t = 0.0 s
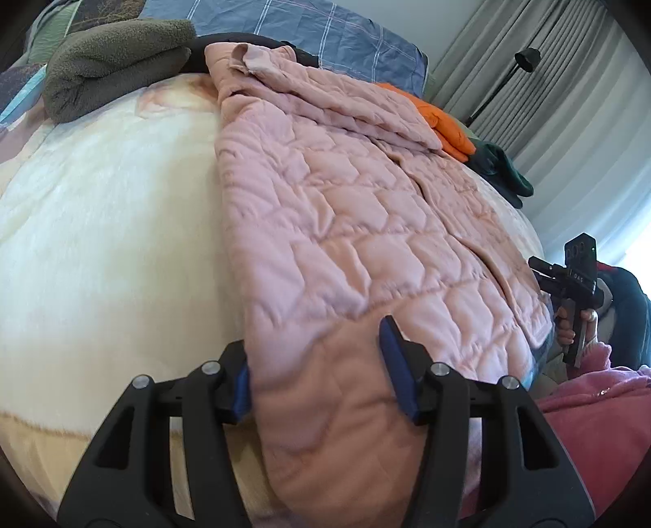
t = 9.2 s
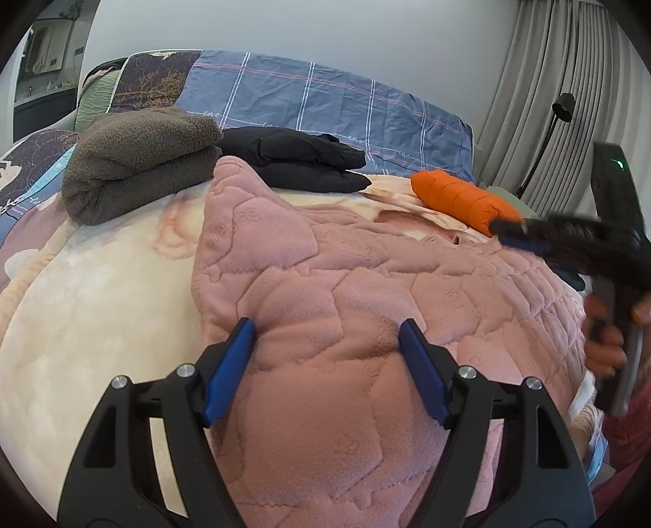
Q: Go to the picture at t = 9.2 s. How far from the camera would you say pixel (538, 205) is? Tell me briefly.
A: Roughly 1007 mm from the viewpoint.
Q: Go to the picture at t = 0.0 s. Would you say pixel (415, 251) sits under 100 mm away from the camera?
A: no
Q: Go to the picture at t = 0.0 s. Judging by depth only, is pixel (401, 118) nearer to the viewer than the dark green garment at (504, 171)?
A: yes
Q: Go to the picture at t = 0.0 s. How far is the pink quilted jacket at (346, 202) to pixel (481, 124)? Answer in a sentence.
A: I'd say 1548 mm.
